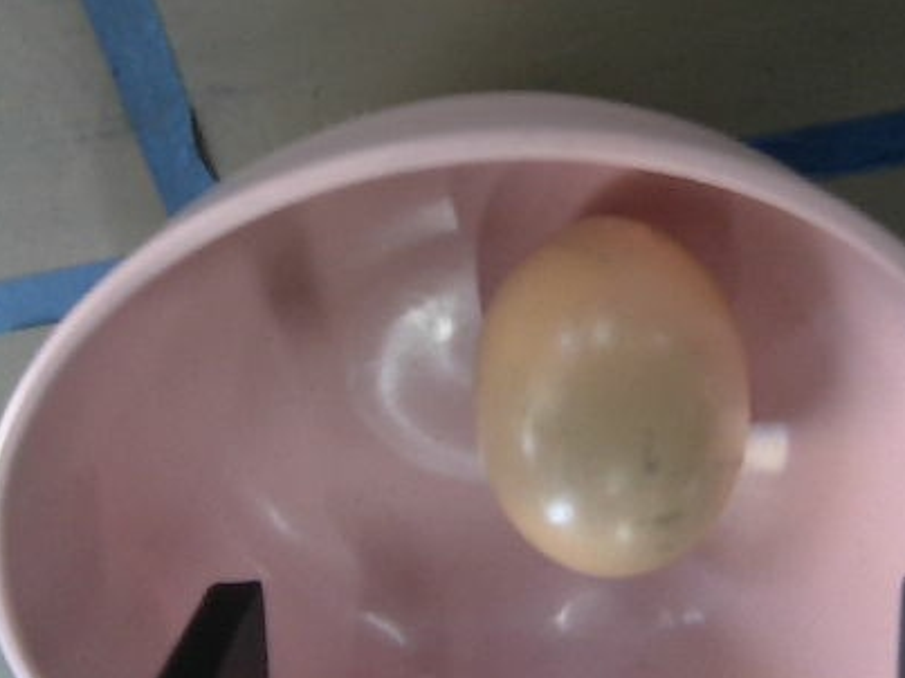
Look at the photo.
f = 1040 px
Operator: In a 1x2 grid whose cells are indexed by increasing x, which cell contains the egg at 611,376, column 0 or column 1?
Robot: column 1
Operator: If the camera had to dodge the small pink bowl at 248,409, which way should it dodge, left or right?
Robot: right
